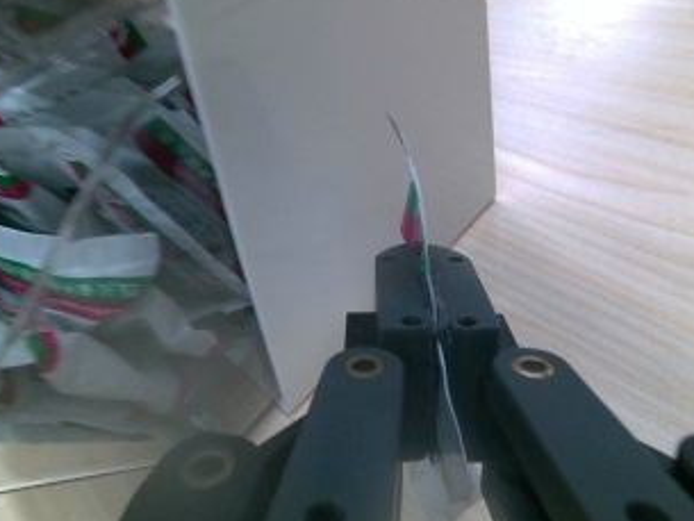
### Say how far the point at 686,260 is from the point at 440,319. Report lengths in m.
0.141 m.

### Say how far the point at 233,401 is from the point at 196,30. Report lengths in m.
0.117 m.

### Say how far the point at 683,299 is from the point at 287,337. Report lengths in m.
0.136 m.

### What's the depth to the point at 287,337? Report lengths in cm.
15.7 cm.

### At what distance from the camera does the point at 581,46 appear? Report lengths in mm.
265 mm.

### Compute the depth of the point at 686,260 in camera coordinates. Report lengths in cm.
17.3 cm.

